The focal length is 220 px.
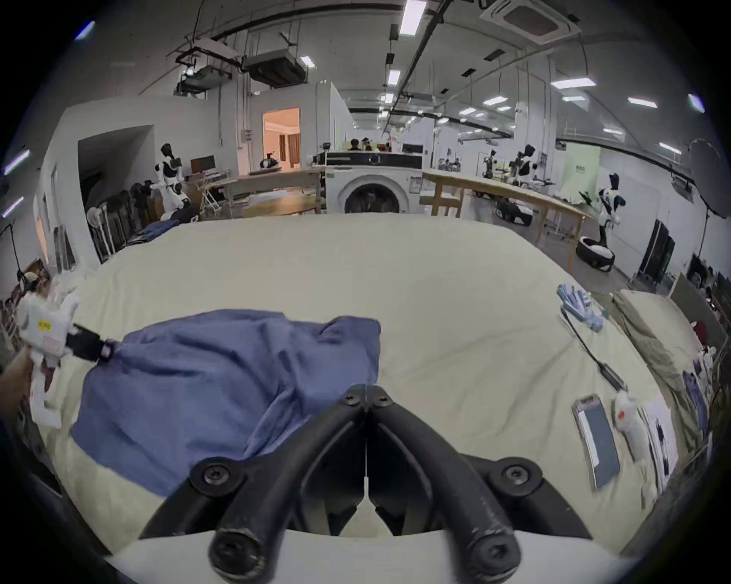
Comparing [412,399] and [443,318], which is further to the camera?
[443,318]

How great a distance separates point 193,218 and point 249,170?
10.309 feet

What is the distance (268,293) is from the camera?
383mm

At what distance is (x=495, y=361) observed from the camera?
0.856ft

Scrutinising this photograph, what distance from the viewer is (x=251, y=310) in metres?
0.309

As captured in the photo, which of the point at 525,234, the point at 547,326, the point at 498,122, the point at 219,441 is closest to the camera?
the point at 219,441

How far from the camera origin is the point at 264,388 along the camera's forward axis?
191mm

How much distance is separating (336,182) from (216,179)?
4.933 meters

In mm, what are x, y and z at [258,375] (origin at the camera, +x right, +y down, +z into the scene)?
(-110, 86, 195)

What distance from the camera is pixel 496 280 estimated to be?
0.452m

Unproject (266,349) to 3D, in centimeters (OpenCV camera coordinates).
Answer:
(-11.0, 6.4, 21.9)

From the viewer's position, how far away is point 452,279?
44.5cm

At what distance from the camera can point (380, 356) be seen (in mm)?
275

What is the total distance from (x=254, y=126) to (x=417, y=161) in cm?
605.8

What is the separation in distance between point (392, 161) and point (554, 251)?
9.110ft

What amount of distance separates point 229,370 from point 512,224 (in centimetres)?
430.5

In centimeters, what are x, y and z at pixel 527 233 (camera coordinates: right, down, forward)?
(267.9, -97.6, 285.8)

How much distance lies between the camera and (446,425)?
19.3cm

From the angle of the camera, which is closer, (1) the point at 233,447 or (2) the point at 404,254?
(1) the point at 233,447

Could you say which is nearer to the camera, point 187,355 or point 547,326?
point 187,355

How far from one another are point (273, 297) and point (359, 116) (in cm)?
795.4

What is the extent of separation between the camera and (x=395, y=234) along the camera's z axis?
66.3cm

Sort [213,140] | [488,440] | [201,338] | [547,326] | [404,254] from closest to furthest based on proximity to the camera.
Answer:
[488,440] < [201,338] < [547,326] < [404,254] < [213,140]
